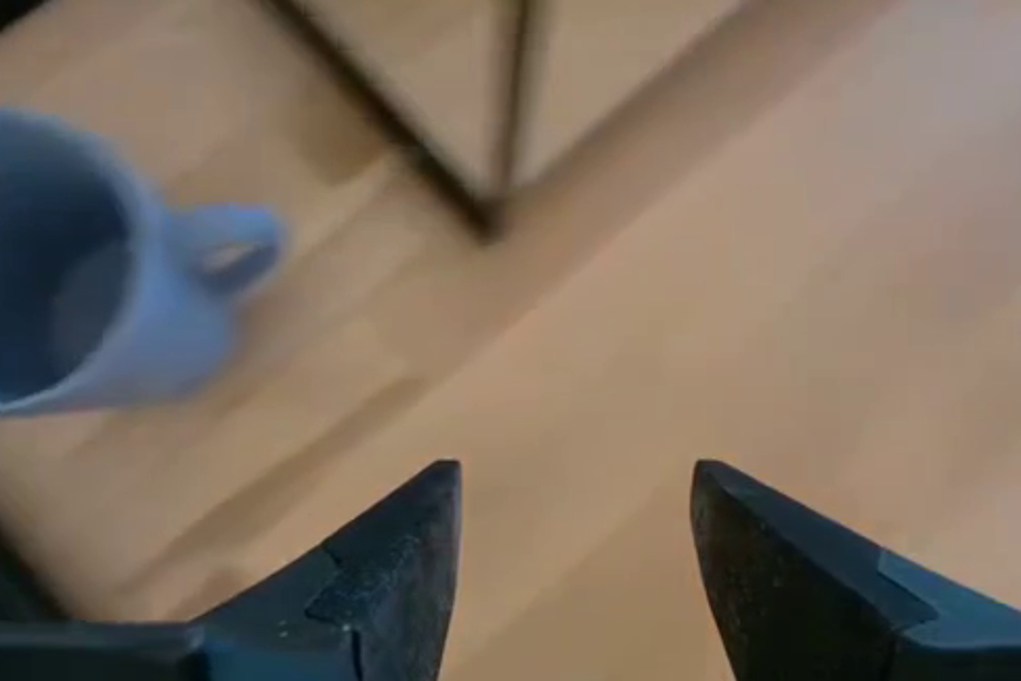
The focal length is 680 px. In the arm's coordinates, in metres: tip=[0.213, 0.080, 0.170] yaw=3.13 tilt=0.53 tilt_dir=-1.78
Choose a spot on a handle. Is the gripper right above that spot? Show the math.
Handle: pixel (223, 227)
Going straight down, the gripper lands at: (487, 485)
Error right in the picture: about -0.094 m
Error up in the picture: about 0.085 m
Picture right, in the arm's axes = (cos(yaw), sin(yaw)) = (cos(3.13), sin(3.13)) = (-1.000, 0.012)
Picture up, in the arm's axes = (-sin(yaw), cos(yaw)) = (-0.012, -1.000)
Move = error right * picture right + error up * picture up = -0.094 * (-1.000, 0.012) + 0.085 * (-0.012, -1.000) = (0.093, -0.086) m
Goal = tip + move = (0.213, 0.080) + (0.093, -0.086) = (0.306, -0.006) m
Distance to move = sqrt(0.093^2 + (-0.086)^2) = 0.127 m
Lined up (within 0.02 m)? 0.127 >= 0.02, so no
